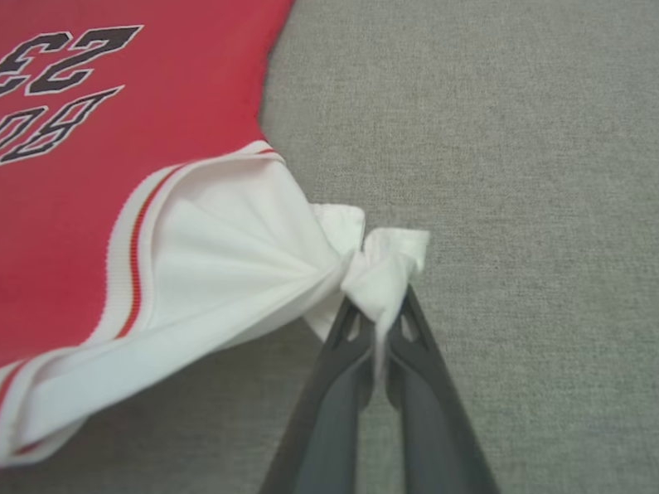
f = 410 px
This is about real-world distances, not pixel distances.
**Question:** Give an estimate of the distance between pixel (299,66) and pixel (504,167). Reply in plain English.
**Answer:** Roughly 13 cm in a straight line.

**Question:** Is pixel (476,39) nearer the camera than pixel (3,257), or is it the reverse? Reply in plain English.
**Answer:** Looks like pixel (3,257).

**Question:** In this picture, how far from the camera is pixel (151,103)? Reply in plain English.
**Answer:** Close to 22 cm.

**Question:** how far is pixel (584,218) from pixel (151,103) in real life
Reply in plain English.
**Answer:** Looks like 22 cm.

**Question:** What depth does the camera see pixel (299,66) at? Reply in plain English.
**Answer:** That's 24 cm.

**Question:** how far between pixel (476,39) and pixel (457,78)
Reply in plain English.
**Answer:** They're about 4 cm apart.

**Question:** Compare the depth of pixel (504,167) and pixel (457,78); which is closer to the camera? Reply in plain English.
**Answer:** Closer: pixel (504,167)

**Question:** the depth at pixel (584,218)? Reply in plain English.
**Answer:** It's about 16 cm away.

